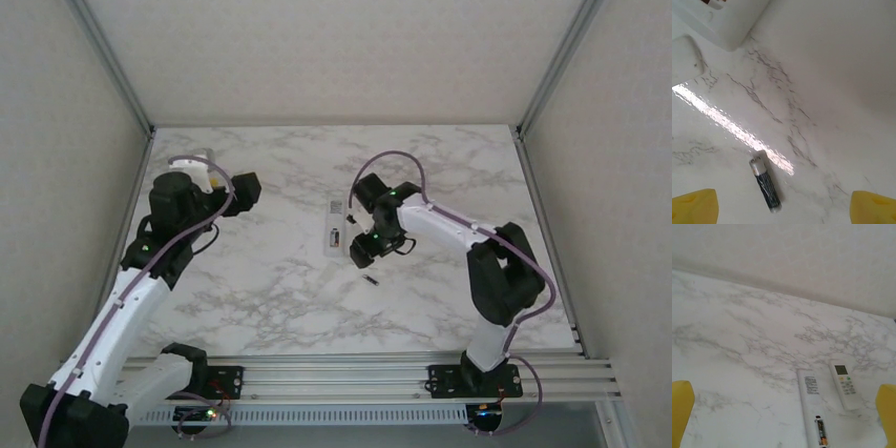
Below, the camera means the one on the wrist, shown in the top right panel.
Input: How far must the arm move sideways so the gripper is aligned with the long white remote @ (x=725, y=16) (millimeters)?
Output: left by 30
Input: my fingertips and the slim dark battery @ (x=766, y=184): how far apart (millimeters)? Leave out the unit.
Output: 60
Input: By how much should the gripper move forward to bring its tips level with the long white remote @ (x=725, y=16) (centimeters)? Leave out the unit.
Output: 4.9
